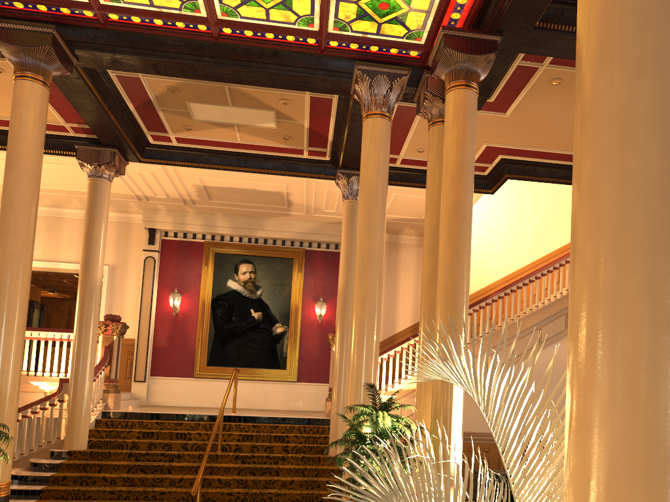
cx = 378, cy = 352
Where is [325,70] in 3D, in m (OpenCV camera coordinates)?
(-0.72, -3.48, 7.01)

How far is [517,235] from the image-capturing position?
15839mm

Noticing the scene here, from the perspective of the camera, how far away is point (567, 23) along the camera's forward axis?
6.00 m

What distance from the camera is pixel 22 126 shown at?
6.25 m

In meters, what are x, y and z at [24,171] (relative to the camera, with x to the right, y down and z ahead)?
(-3.92, -1.98, 6.24)

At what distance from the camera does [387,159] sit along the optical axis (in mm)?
6868

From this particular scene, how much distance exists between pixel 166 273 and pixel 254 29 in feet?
28.9

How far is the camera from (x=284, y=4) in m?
6.16

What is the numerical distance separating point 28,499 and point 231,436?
3086mm

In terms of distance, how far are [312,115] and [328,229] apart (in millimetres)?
5854

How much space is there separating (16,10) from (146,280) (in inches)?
318

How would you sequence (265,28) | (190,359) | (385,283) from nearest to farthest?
1. (265,28)
2. (190,359)
3. (385,283)

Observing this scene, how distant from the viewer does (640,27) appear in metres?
1.11

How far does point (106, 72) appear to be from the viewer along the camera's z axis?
25.1ft

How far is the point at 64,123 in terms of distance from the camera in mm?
9189

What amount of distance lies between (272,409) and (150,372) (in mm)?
3132

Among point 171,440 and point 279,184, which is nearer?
point 171,440

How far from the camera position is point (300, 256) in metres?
14.6

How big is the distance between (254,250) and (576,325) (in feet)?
46.1

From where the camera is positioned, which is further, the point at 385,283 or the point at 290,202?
the point at 385,283

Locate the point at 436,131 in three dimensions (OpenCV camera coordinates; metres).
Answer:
(0.66, -2.70, 6.94)

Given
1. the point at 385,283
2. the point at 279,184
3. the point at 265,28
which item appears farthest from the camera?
the point at 385,283

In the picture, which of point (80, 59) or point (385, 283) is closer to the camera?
point (80, 59)
